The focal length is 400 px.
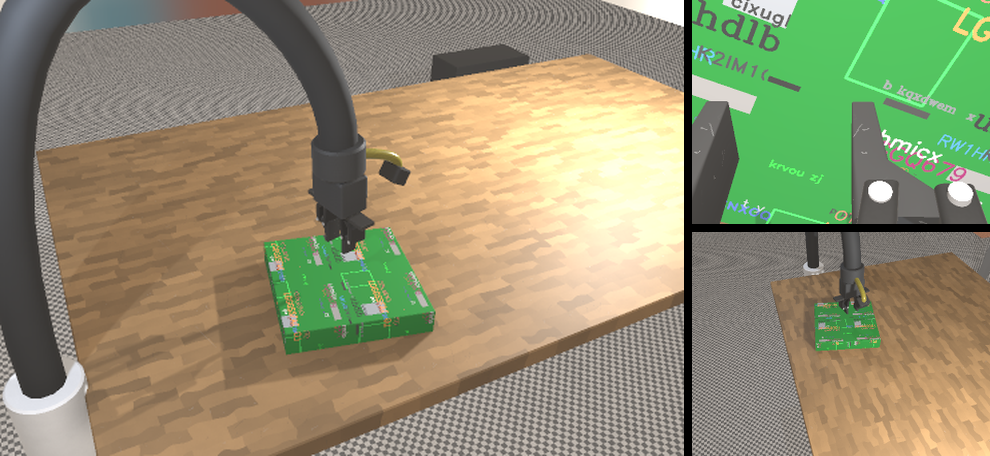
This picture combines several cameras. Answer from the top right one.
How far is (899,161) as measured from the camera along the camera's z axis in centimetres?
17.3

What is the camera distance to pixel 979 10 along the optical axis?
13.0cm

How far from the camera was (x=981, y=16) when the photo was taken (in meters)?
0.13

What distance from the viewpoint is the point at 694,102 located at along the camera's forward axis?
15.5 centimetres

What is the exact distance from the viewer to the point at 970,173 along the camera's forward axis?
178mm

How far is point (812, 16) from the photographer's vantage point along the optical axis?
132 mm
